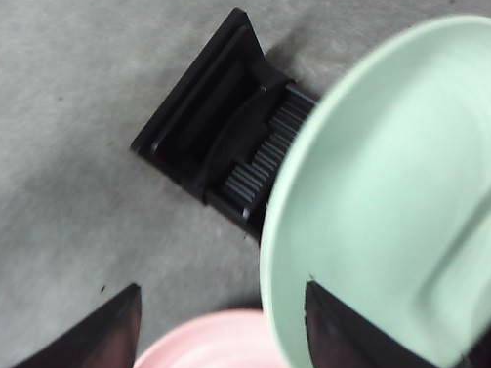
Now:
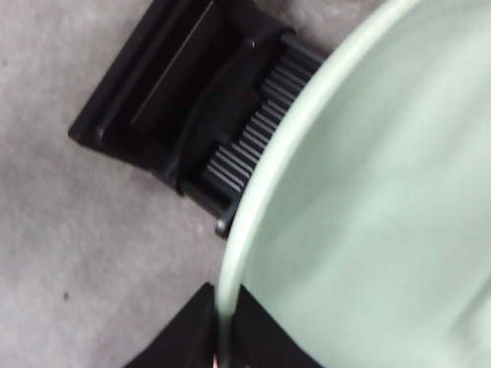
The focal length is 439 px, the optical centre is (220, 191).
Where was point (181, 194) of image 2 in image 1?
[204, 203]
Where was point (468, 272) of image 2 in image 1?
[426, 255]
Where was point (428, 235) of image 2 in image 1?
[394, 221]
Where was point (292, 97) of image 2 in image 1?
[294, 130]
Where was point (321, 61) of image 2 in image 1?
[315, 103]
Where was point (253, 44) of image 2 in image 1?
[265, 89]
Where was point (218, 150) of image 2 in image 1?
[234, 170]
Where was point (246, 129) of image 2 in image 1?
[257, 153]
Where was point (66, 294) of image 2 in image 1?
[104, 287]
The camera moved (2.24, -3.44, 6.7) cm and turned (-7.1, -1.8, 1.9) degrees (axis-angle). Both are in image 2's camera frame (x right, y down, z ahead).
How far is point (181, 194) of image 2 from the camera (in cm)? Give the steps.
Match in image 1: (204, 203)
Lens distortion: small
Corrected for the turn = (204, 203) rotated by (7.1, 1.8, -1.9) degrees = (217, 149)
Parallax in y = 149 − 194 = -45 px
Pixels from centre = 149 − 191 = -42 px
Depth = (focal length × move down − pixels from centre × move ahead) ÷ parallax = (439 × (-3.44) − (-42) × 6.7) ÷ (-45) = (-1510.16 − (-281.4)) ÷ (-45) = -1228.76 ÷ (-45) = 27.3 cm
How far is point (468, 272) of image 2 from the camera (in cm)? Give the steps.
Match in image 1: (426, 255)
Lens distortion: small
Corrected for the turn = (426, 255) rotated by (7.1, 1.8, -1.9) degrees = (442, 194)
Parallax in y = 194 − 272 = -78 px
Pixels from centre = 194 − 191 = 3 px
Depth = (focal length × move down − pixels from centre × move ahead) ÷ parallax = (439 × (-3.44) − 3 × 6.7) ÷ (-78) = (-1510.16 − 20.1) ÷ (-78) = -1530.26 ÷ (-78) = 19.6 cm
